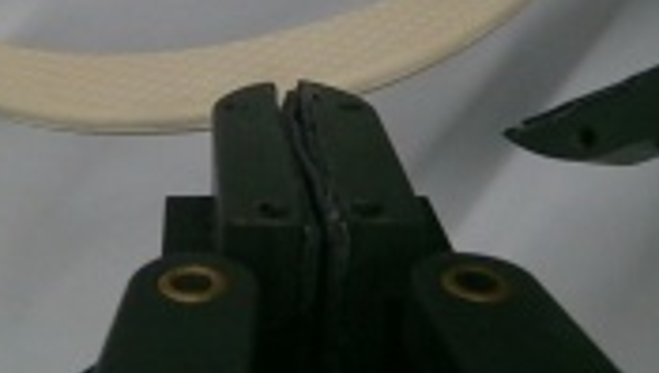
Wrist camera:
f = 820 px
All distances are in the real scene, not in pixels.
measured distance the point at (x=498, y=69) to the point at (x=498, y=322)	14.0 centimeters
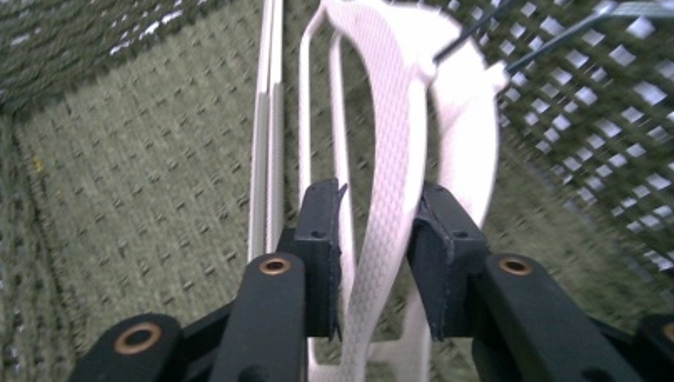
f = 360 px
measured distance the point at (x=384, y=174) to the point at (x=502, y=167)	13.3 centimeters
